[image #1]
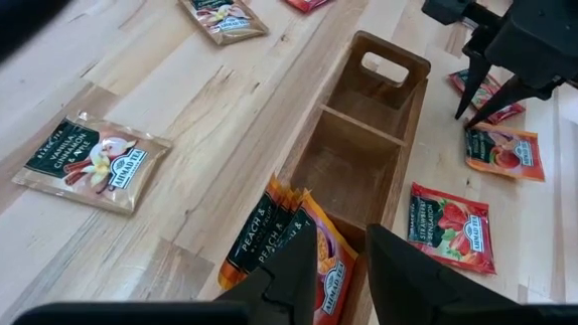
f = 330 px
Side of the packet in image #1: left.
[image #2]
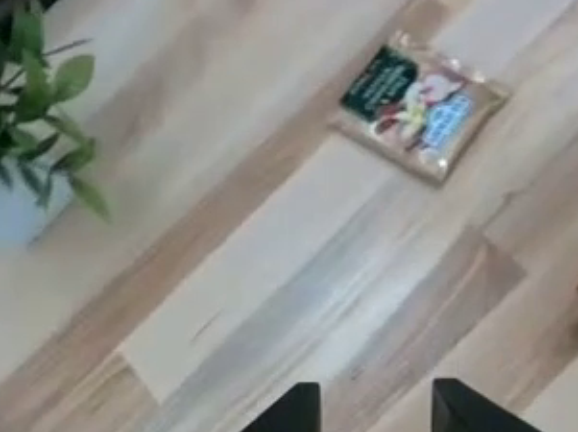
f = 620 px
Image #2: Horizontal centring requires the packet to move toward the left.
